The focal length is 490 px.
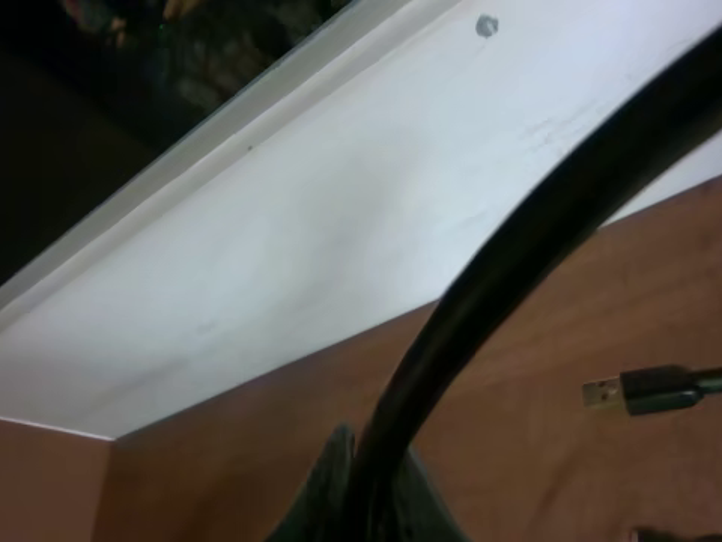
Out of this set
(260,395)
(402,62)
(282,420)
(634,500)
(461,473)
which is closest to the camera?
(402,62)

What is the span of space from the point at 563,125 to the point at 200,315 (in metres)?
0.529

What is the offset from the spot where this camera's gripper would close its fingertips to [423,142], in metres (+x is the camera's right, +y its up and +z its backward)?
(0.060, 0.163, -0.390)

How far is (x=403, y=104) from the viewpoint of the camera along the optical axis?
0.449 metres

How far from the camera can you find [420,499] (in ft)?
0.210

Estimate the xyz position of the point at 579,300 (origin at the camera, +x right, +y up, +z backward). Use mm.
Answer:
(268, -36, -589)

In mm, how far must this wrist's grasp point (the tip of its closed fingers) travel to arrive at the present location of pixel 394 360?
631

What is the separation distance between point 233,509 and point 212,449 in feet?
0.418

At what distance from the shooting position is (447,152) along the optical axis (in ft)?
1.635

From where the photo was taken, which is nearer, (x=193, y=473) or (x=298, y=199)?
(x=298, y=199)

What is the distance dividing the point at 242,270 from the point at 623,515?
499mm

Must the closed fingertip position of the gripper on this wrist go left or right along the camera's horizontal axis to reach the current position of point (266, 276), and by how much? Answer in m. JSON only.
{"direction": "left", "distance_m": 0.125}

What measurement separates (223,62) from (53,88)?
92.2cm

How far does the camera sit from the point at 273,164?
0.494 metres

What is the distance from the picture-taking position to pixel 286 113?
1.488ft

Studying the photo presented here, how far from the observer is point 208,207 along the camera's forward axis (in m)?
0.535

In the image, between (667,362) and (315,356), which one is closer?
(667,362)

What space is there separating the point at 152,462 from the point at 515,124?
2.935 feet

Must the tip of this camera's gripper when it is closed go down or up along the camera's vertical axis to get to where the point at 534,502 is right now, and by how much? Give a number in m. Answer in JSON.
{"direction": "down", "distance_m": 0.214}

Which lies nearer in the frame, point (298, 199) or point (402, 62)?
point (402, 62)

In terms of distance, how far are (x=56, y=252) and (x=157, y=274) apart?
134 mm

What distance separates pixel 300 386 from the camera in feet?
2.649

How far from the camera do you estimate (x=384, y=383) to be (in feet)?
2.326

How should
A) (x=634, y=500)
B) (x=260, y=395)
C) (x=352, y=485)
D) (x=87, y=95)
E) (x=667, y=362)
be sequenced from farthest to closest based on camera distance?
(x=87, y=95) → (x=260, y=395) → (x=667, y=362) → (x=634, y=500) → (x=352, y=485)

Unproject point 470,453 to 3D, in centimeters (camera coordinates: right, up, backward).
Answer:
(13.2, -22.1, -58.6)

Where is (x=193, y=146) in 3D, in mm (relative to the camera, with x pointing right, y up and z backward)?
(-174, 129, -512)

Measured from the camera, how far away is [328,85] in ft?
1.419
